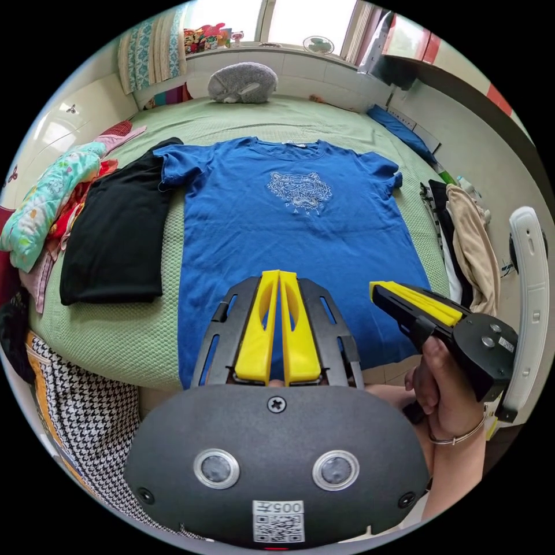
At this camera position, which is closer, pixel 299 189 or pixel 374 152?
pixel 299 189

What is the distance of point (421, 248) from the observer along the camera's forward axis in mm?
270

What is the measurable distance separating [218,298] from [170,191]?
0.689ft

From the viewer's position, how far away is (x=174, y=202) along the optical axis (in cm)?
23.8

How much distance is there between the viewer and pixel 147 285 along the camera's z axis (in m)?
0.183

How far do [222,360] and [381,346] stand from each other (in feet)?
0.812

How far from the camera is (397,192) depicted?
1.051 feet

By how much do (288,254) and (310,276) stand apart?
4.5 centimetres

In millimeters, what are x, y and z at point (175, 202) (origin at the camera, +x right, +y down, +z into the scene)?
(-189, -142, 238)

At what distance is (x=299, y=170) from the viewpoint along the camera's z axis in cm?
30.4

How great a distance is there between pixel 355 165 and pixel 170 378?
604mm

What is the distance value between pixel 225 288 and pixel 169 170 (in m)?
0.236

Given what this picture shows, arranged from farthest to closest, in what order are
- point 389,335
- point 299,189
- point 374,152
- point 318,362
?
point 374,152
point 299,189
point 389,335
point 318,362

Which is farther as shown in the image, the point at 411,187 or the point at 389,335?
the point at 411,187

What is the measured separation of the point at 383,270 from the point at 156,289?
0.353 meters

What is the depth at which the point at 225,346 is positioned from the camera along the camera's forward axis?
0.070 m

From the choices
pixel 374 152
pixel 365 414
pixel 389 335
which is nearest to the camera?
pixel 365 414

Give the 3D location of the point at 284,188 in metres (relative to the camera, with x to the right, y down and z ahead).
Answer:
(0.008, -0.174, 0.278)

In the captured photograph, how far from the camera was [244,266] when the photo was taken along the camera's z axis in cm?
22.4

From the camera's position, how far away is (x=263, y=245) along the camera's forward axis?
23.7cm

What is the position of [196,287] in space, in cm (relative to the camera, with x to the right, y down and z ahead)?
(-11.4, 0.9, 20.5)

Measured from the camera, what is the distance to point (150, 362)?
0.176 m

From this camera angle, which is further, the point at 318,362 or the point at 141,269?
the point at 141,269
